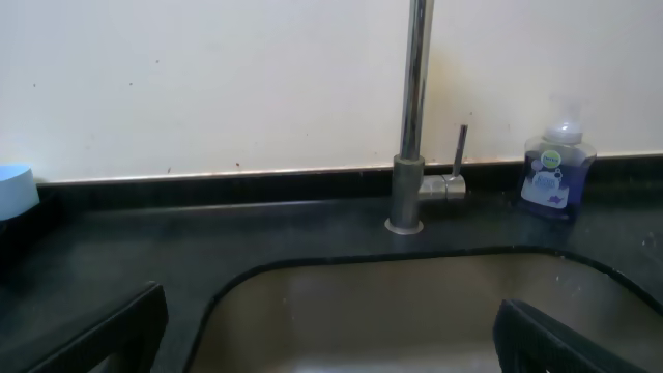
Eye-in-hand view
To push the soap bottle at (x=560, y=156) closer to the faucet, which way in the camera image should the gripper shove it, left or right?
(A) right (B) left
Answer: (B)
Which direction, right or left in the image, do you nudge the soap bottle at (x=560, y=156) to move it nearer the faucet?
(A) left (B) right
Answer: (A)
